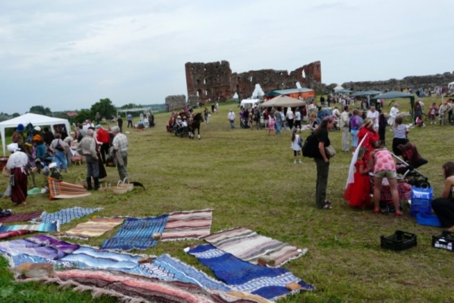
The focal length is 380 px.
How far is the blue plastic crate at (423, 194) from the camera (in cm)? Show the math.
Opposite edges: (411, 192), (433, 194)
Physical size ≈ 38.9 cm
Size in pixels = √((433 - 411)² + (194 - 192)²) = 22 px
Distance = focal length × physical size / size in pixels = 380 × 38.9 / 22 = 671.9 cm
